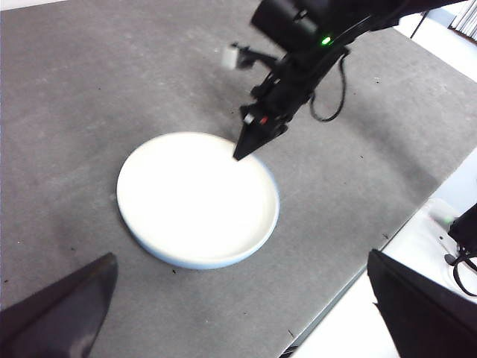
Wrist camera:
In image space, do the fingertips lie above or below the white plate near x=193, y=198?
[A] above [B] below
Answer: B
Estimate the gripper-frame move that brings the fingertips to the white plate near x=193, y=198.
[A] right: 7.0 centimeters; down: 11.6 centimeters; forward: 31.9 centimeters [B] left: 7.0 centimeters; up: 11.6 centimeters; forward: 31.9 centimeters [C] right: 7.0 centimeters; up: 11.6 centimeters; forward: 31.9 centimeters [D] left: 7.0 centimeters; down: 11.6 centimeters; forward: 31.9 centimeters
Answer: D
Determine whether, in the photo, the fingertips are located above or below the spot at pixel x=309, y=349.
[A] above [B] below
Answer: A
